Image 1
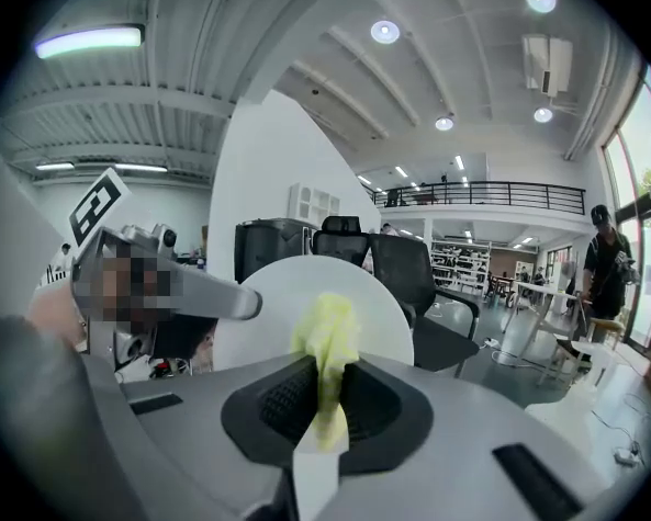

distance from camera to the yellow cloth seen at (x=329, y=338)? 0.3 ft
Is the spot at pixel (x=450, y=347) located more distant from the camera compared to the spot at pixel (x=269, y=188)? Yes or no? no
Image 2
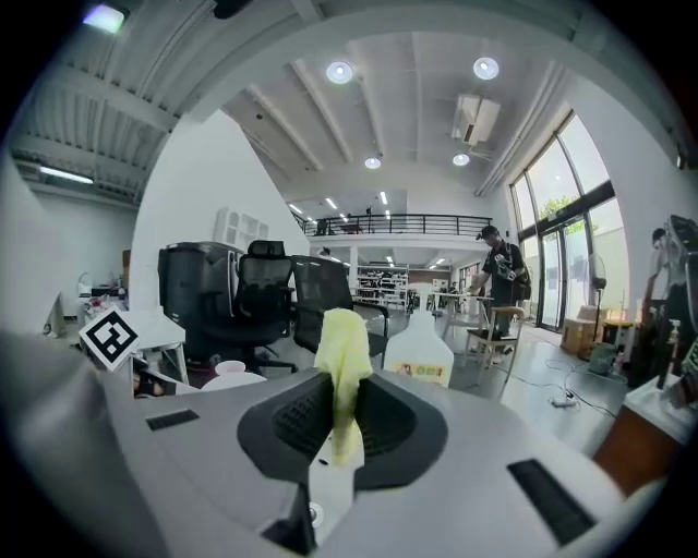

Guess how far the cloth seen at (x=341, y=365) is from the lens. 0.3 ft
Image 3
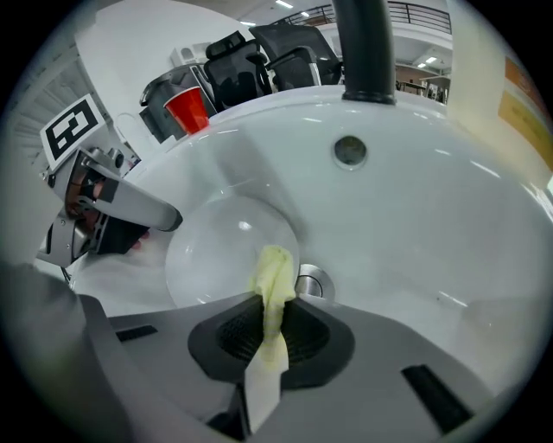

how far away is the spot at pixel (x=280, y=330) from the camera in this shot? 0.3 ft
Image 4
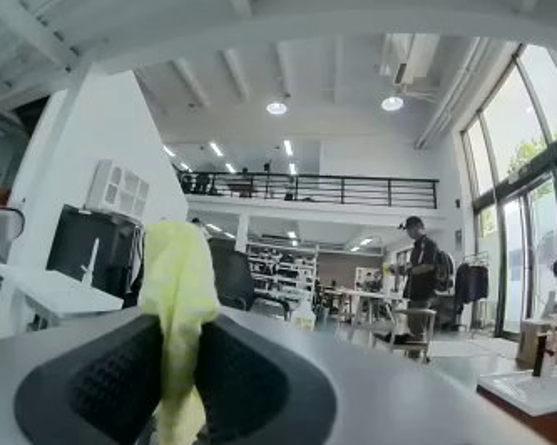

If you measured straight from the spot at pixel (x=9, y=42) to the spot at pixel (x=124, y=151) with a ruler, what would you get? 7.1 ft
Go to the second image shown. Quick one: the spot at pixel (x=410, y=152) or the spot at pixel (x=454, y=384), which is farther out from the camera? the spot at pixel (x=410, y=152)
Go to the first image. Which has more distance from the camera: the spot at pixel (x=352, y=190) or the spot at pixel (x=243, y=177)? the spot at pixel (x=352, y=190)
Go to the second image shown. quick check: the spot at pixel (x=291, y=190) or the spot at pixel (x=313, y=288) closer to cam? the spot at pixel (x=313, y=288)
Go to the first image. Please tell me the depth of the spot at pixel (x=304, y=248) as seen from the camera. 4.8 ft
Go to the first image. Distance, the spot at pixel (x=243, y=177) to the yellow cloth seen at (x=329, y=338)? 6.0 ft
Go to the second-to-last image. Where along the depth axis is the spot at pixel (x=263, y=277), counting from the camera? 0.3 ft
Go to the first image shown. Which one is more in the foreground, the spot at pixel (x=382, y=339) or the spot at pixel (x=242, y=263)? the spot at pixel (x=382, y=339)
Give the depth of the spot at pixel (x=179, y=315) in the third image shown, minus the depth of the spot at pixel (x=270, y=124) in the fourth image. -24.2 ft
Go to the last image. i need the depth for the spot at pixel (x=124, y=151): 10.3 ft
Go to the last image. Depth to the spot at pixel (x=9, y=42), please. 3.9 ft
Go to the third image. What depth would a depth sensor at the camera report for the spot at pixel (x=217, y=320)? 0.2 ft
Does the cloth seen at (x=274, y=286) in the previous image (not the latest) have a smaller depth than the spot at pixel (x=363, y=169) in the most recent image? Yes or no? yes
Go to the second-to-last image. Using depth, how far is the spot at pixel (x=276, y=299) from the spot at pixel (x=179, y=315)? 0.2 ft
